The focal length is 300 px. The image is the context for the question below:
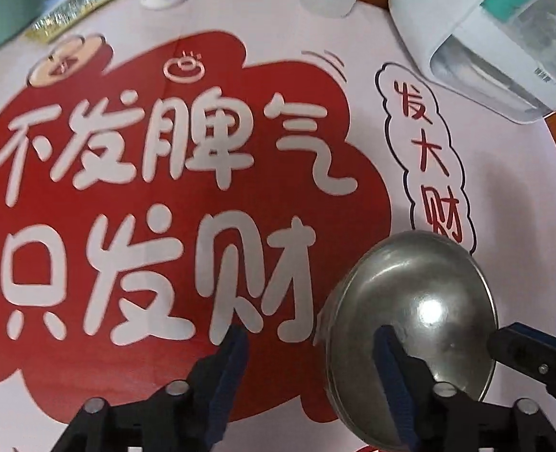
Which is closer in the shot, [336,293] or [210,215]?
[336,293]

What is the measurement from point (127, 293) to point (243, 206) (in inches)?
3.35

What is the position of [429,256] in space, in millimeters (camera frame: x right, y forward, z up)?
(76, 133, -14)

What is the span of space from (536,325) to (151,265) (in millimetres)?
360

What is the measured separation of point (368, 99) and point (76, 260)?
0.825 ft

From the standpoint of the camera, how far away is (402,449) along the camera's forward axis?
9.4 centimetres

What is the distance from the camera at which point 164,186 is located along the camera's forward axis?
6.67 inches

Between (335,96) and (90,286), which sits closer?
(90,286)

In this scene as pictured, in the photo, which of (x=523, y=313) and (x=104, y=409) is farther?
(x=523, y=313)

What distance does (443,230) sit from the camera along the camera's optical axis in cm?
20.8

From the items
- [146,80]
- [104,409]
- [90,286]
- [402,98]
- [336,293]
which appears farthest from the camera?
[402,98]

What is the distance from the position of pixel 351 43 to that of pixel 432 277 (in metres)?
0.25

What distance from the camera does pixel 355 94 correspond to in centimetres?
23.1

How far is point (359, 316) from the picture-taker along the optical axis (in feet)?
0.40

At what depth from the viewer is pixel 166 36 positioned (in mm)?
209

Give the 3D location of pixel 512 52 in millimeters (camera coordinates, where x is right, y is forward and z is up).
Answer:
(214, 177, 178)

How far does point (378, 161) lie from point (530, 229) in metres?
0.22

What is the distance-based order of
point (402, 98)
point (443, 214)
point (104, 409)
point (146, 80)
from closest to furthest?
point (104, 409) < point (146, 80) < point (443, 214) < point (402, 98)

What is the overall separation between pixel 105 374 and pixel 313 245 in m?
0.15

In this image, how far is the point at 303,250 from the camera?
0.579ft

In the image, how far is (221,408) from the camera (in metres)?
0.07

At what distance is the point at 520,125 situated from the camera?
31.8cm

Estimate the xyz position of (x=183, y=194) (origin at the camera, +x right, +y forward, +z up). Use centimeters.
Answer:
(-5.7, 17.0, 1.9)
